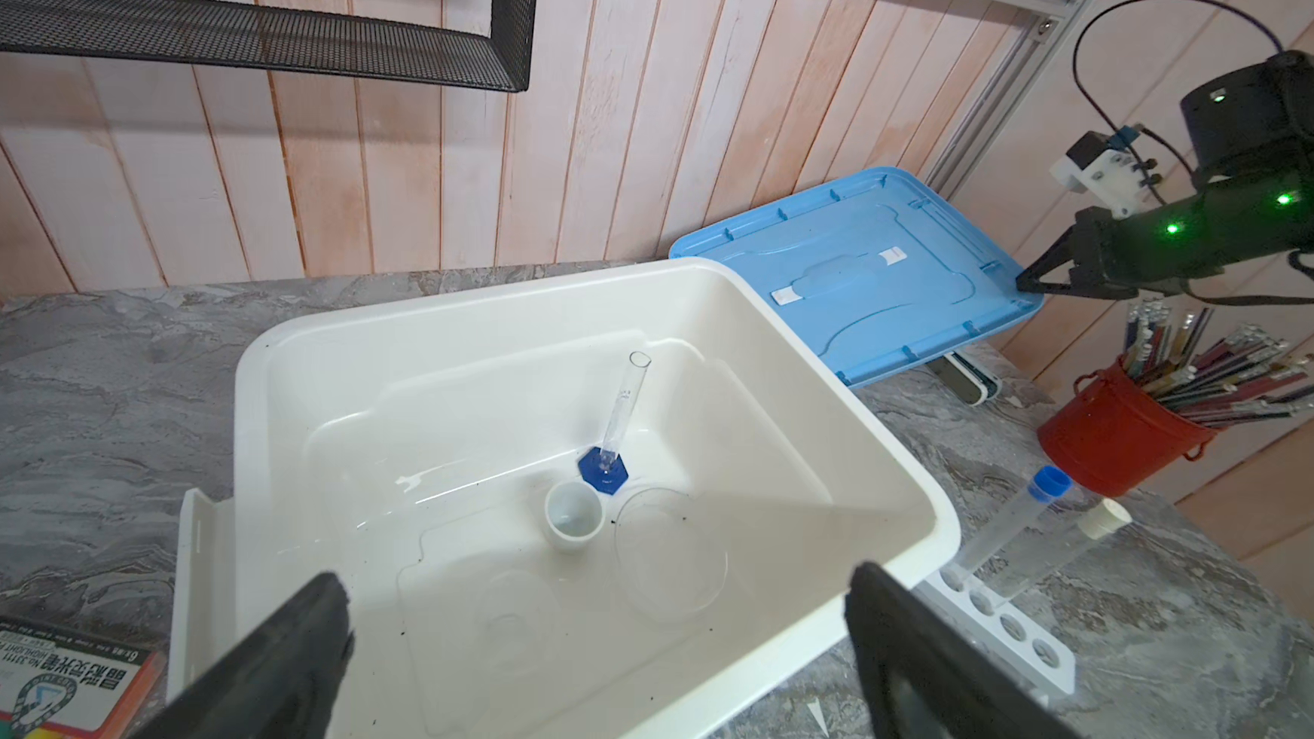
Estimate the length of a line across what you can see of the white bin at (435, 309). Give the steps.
Real span: about 37.0 cm
Opposite edges: (184, 501), (948, 501)
Span in the image = 948 - 184 = 764 px
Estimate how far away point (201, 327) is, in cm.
47.0
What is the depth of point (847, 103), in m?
0.673
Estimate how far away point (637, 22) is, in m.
0.512
